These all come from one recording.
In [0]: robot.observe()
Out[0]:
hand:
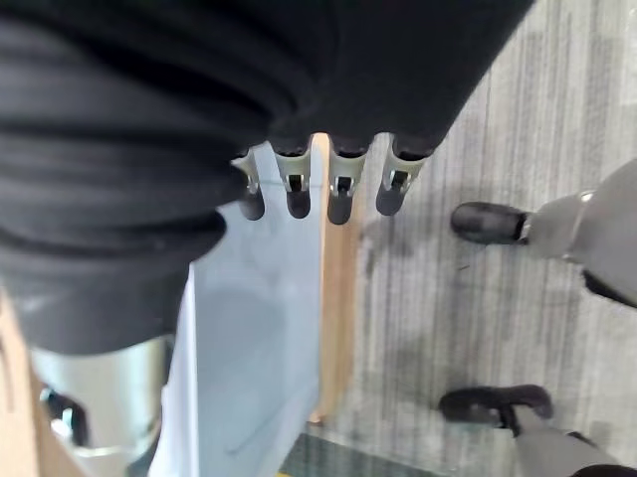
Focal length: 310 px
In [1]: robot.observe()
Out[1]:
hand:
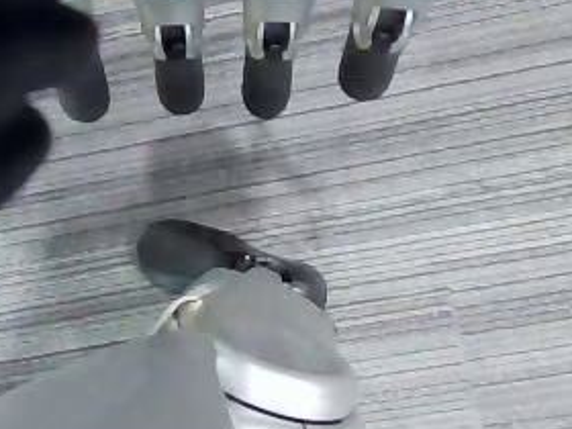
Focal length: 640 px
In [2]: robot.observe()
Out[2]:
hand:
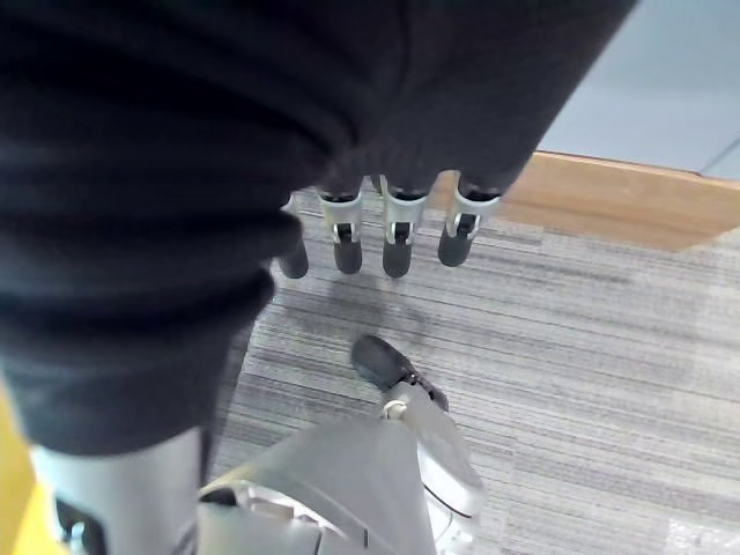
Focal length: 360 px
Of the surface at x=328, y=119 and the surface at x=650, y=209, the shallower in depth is the surface at x=328, y=119.
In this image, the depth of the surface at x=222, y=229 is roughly 2.4 inches.
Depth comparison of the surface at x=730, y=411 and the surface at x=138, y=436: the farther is the surface at x=730, y=411.
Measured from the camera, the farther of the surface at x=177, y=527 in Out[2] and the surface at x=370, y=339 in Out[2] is the surface at x=370, y=339 in Out[2].
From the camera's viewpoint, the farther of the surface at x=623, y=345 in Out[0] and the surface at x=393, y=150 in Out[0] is the surface at x=623, y=345 in Out[0].
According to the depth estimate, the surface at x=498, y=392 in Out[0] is 22.6 inches from the camera.
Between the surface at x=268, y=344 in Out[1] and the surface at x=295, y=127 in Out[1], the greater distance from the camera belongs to the surface at x=295, y=127 in Out[1].
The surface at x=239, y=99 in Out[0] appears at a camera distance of 2.5 inches.
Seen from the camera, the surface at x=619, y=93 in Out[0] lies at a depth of 18.5 inches.
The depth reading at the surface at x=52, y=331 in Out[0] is 3.1 inches.
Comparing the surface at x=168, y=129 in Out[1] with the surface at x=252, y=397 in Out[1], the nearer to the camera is the surface at x=252, y=397 in Out[1].
